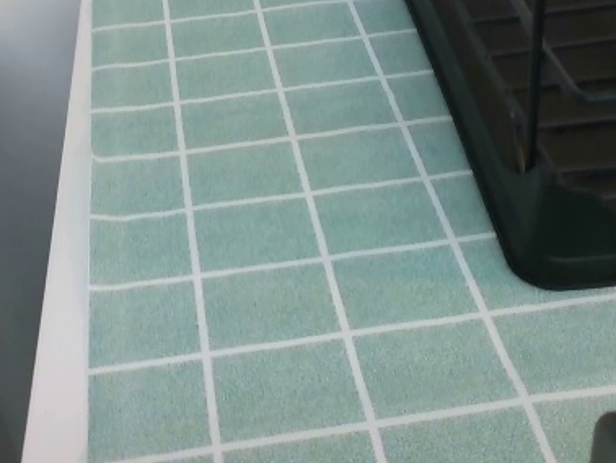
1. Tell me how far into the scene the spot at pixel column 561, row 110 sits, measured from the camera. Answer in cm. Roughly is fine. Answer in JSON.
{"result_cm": 41}
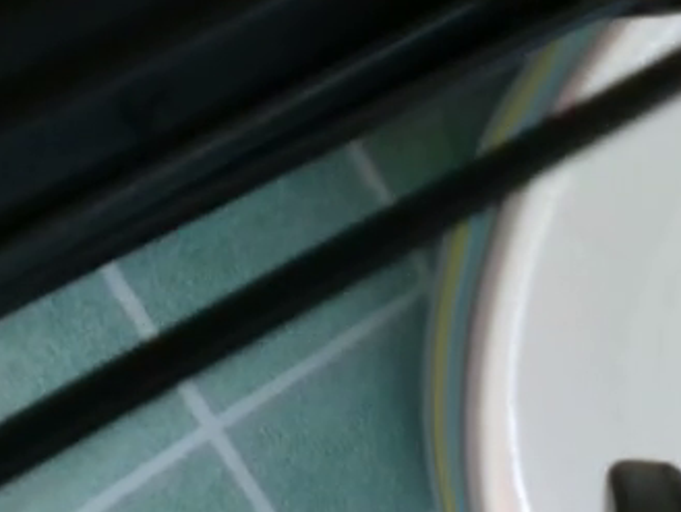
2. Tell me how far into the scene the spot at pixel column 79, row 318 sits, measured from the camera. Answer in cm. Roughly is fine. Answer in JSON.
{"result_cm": 23}
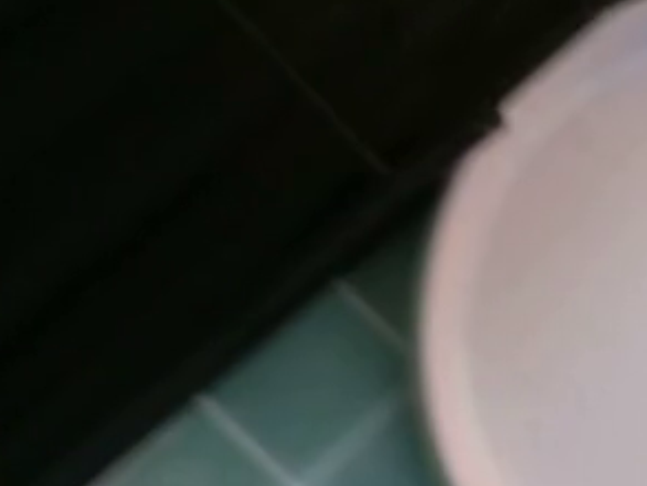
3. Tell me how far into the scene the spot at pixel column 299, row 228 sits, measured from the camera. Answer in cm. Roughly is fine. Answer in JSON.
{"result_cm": 38}
